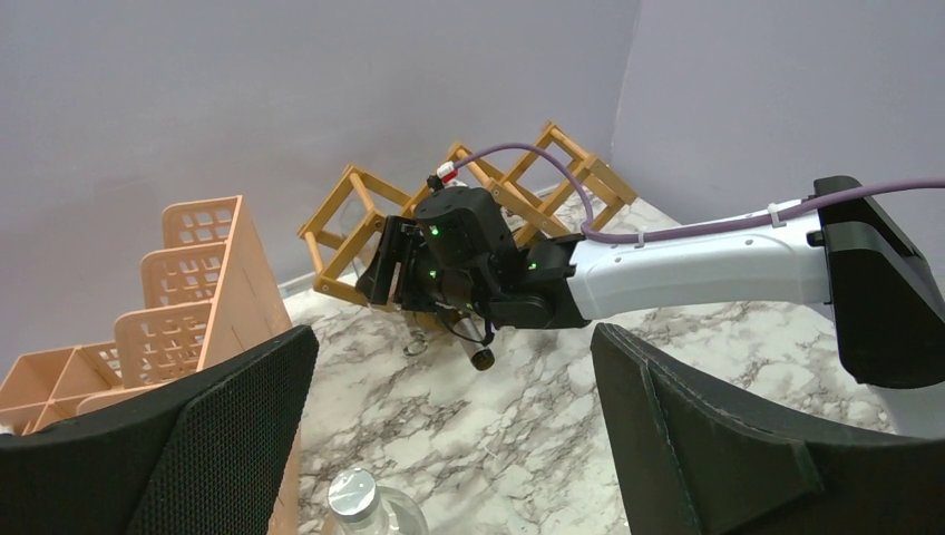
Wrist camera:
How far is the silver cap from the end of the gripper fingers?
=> approximately 229 millimeters
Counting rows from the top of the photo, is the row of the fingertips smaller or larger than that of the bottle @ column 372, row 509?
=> smaller
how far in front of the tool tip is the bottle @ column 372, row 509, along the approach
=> approximately 5 millimeters
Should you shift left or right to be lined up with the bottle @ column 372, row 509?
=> left
